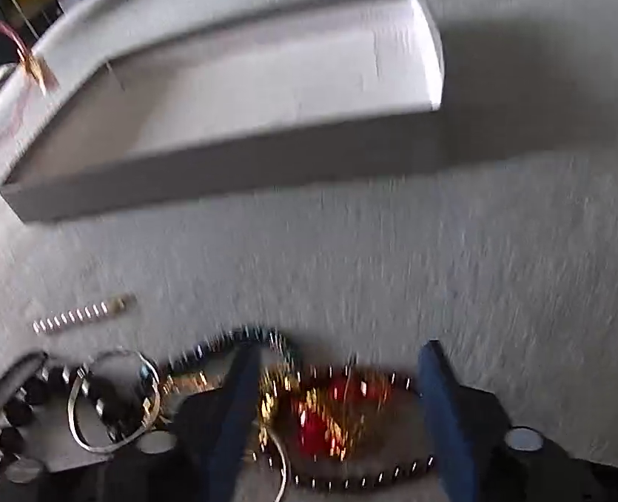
camera range gap the spot at [600, 62] over the spot at [249, 332]	2.5 inches.
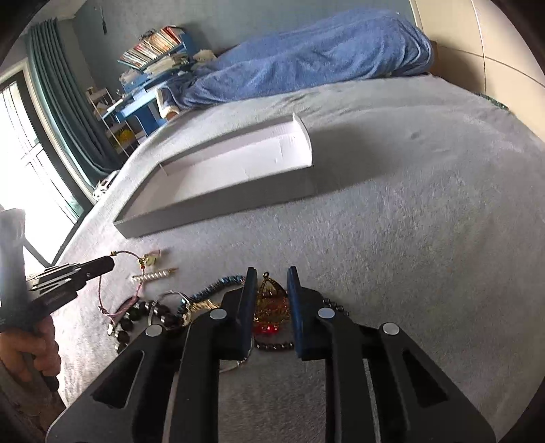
camera range gap the spot at [281, 82] over the spot at [253, 117]	10.2 inches.
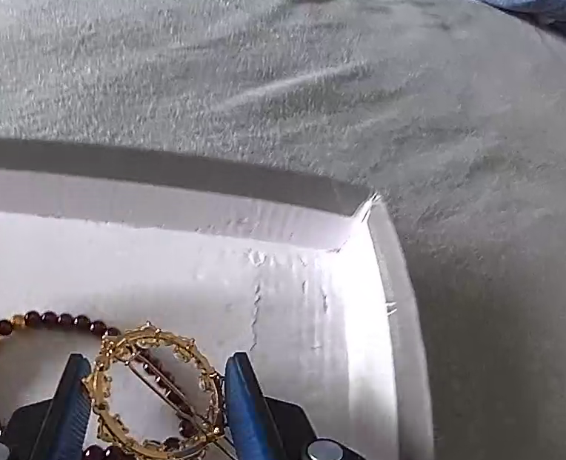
camera range gap the spot at [104, 230] over the spot at [128, 388]	1.3 inches.
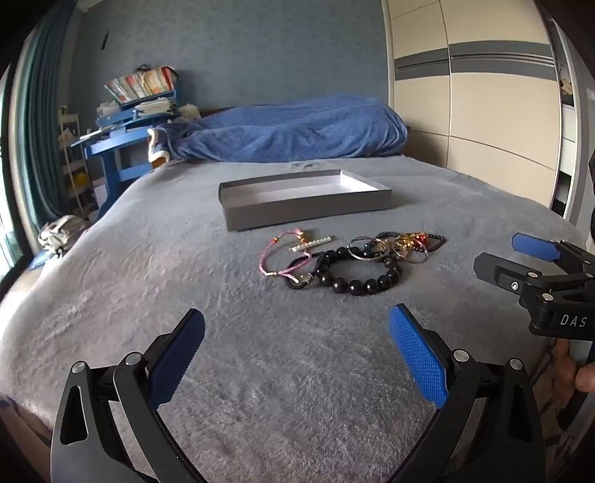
camera range gap the spot at [335, 226] over the spot at [163, 275]	4.0 inches.
